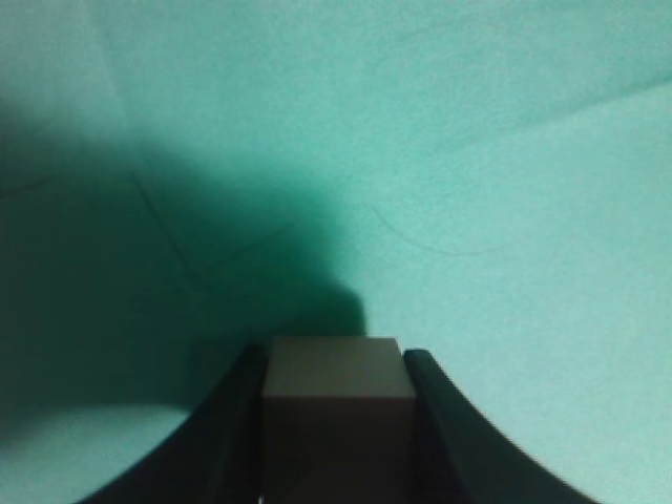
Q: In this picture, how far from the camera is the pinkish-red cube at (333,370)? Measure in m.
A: 0.107 m.
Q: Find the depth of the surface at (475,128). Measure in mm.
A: 133 mm.
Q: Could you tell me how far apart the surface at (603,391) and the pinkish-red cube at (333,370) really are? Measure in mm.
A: 96 mm.
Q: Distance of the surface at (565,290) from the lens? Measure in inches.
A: 5.8 in.
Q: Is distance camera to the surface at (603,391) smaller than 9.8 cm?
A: No.
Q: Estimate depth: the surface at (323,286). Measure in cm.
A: 13.0 cm.
